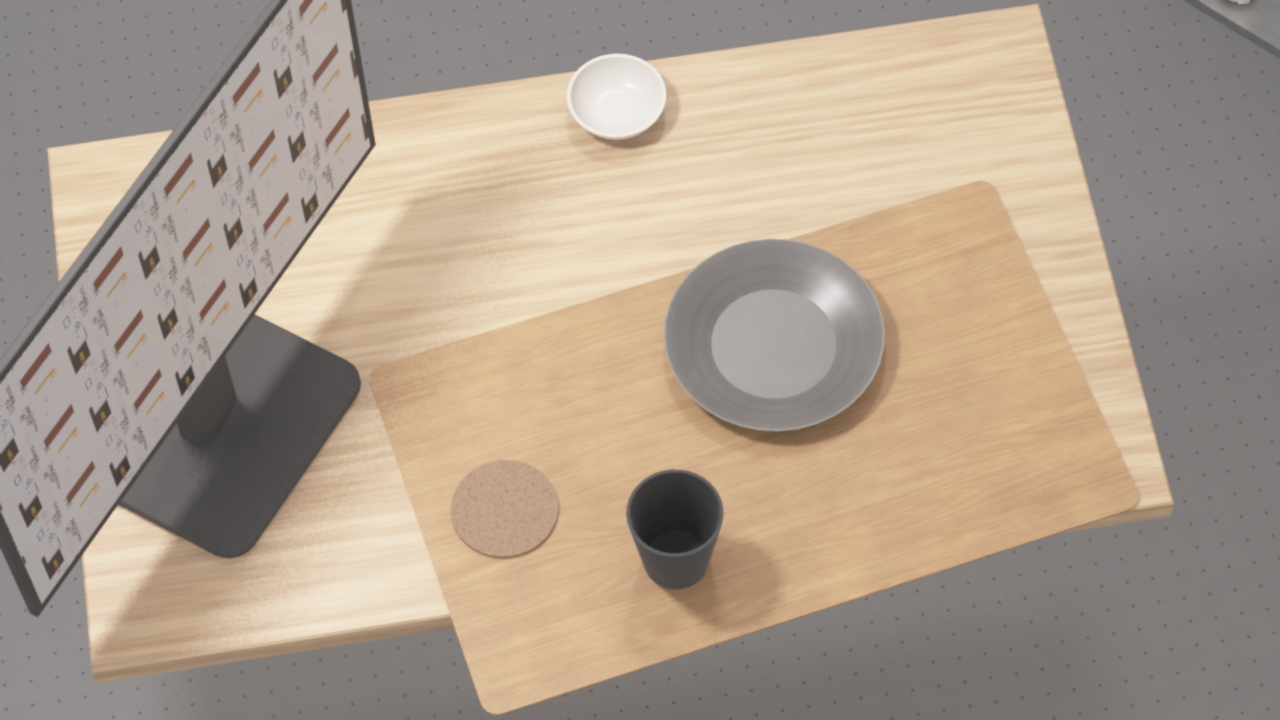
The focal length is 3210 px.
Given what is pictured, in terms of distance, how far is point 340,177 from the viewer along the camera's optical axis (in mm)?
2853

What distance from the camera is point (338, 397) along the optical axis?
2.890 m

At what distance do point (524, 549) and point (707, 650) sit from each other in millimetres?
839

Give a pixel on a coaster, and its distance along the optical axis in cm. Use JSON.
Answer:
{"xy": [504, 509], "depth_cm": 283.6}

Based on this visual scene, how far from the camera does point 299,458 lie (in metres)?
2.861

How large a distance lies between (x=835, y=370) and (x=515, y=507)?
0.315 m

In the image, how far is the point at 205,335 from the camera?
2.735m

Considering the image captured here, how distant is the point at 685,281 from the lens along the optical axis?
9.587 feet

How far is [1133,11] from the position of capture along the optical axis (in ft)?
13.220

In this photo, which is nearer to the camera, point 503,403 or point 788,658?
point 503,403

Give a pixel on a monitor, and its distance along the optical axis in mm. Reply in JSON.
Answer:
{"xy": [178, 323], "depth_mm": 2672}

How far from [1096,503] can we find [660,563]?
1.308 feet

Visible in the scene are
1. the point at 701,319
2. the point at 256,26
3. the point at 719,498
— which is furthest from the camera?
the point at 701,319

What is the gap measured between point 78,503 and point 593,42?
1523mm

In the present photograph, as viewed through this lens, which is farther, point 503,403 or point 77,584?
point 77,584

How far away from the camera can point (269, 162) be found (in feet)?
8.843

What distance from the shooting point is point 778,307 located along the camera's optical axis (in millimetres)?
2929

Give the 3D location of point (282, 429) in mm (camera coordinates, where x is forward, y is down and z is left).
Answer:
(2875, 62, 320)

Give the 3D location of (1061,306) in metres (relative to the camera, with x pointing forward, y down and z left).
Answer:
(2.931, -0.049, -0.384)
